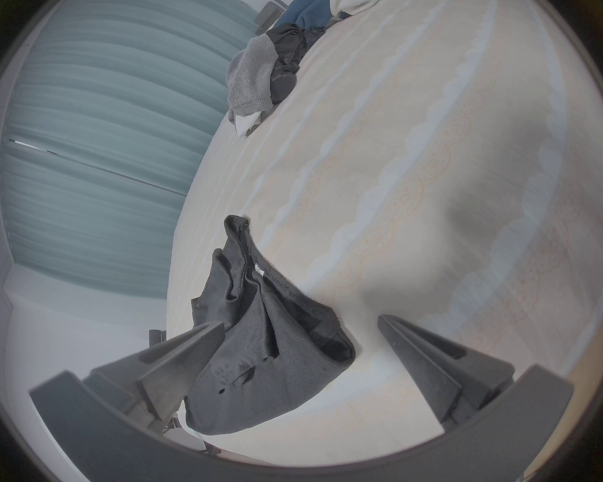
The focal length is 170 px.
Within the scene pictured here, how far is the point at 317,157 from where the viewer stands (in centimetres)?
15.1

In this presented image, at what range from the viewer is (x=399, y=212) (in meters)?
0.090

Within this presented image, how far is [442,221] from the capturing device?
0.236 ft

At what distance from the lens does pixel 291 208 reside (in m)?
0.161

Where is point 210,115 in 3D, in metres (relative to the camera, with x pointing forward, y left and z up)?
(1.036, 0.712, 0.990)

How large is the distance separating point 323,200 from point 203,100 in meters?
1.520

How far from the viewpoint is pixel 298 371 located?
3.98 inches

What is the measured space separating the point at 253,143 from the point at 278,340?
31.8cm

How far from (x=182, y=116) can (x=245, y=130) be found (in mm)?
1249

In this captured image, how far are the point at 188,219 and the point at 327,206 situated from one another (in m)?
0.795

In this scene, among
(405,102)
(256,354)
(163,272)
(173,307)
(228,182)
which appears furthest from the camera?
(163,272)

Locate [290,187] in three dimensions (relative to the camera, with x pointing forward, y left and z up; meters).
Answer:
(0.170, 0.011, 0.055)

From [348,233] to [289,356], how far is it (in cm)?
9.7

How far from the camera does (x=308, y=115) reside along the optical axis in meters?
0.179

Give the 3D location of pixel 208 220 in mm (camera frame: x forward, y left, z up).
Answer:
(387, 233, 51)

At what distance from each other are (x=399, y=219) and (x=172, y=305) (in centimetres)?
92.7

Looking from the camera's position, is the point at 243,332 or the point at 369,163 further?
the point at 243,332

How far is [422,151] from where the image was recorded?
3.30 inches

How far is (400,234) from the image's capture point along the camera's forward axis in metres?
0.087

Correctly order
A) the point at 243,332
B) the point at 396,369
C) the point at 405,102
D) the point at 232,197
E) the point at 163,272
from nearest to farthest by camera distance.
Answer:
the point at 396,369 → the point at 405,102 → the point at 243,332 → the point at 232,197 → the point at 163,272

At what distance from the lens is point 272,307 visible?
0.133 meters

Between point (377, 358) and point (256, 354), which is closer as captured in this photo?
point (377, 358)

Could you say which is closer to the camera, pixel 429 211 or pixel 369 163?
pixel 429 211
